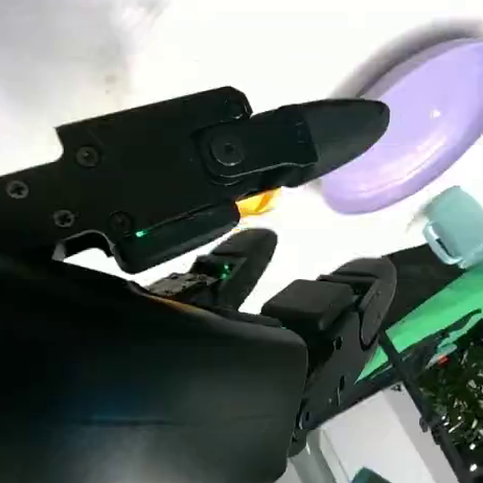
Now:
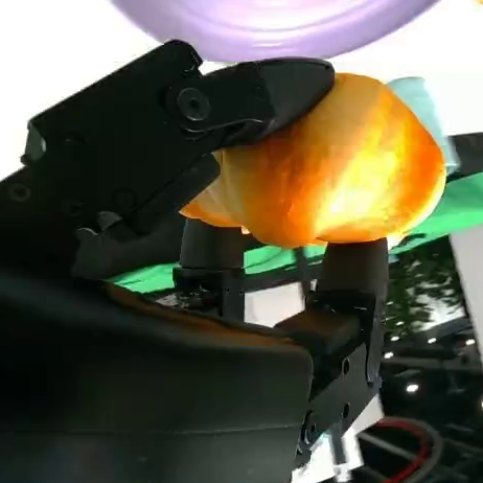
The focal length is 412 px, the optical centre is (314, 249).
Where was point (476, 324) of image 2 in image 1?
out of view
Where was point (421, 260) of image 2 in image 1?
[470, 350]
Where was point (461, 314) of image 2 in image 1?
out of view
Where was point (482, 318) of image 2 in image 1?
out of view
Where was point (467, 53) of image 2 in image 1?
out of view
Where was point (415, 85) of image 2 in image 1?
[456, 190]
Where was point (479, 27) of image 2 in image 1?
out of view
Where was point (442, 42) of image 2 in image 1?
[469, 159]
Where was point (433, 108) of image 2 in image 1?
[474, 200]
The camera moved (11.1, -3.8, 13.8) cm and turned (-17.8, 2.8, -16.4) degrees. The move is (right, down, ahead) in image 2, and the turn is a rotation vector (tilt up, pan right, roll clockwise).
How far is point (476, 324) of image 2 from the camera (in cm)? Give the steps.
In image 1: out of view, so can't triangulate
Estimated depth ≈ 241.1 cm
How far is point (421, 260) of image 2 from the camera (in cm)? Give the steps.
In image 1: (470, 350)
Lens distortion: small
Without the rotation = (470, 350) rotated by (17.8, -2.8, 16.4) degrees = (427, 256)
Shift in x = 427 − 421 = 6 px, too small to triangulate
Estimated depth ≈ 379.0 cm
